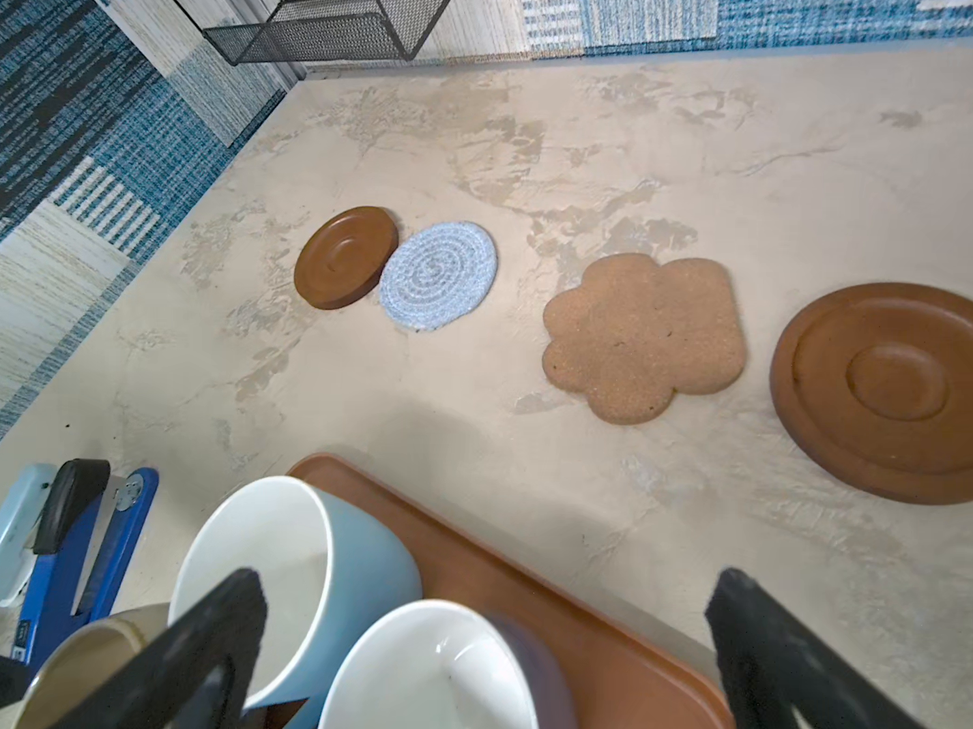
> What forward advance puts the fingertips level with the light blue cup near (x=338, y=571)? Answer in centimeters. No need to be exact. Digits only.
7
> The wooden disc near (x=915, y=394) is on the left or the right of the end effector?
right
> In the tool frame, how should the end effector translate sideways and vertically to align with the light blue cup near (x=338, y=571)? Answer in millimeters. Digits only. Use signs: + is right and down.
-58, 74
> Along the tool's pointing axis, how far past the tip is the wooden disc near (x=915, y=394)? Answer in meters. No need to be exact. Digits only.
0.13
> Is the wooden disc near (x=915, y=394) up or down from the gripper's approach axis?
down
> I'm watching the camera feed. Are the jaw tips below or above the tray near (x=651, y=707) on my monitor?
Above.
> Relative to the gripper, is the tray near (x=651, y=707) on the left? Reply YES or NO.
NO.
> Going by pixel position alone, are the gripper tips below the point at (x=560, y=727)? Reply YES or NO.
NO.
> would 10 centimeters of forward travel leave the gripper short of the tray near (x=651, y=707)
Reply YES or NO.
NO.
